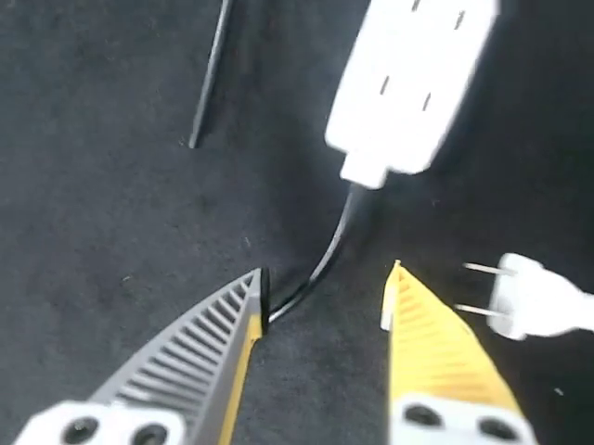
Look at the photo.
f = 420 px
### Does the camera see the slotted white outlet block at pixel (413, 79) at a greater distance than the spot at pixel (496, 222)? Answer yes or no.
No

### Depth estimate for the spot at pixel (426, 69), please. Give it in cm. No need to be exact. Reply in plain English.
The camera sees the spot at pixel (426, 69) at a depth of 11 centimeters.

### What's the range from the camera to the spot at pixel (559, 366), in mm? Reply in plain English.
Along the camera's viewing axis, the spot at pixel (559, 366) is 139 millimeters out.

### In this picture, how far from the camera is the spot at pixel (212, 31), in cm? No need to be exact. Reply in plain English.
The spot at pixel (212, 31) is at a depth of 13 centimeters.

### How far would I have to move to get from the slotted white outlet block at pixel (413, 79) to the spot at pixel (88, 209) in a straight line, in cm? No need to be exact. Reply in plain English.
The actual distance between the slotted white outlet block at pixel (413, 79) and the spot at pixel (88, 209) is close to 11 centimeters.

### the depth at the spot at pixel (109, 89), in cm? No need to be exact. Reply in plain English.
The spot at pixel (109, 89) is at a depth of 14 centimeters.

